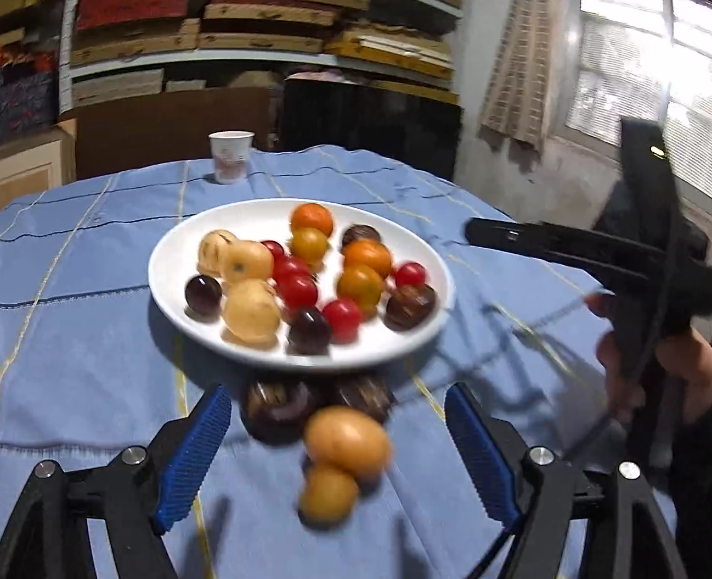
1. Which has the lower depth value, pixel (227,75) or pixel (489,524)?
Pixel (489,524).
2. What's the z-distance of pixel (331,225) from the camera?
13.1 inches.
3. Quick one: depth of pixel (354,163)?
28.2 inches.
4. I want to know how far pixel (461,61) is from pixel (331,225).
74.9 inches.
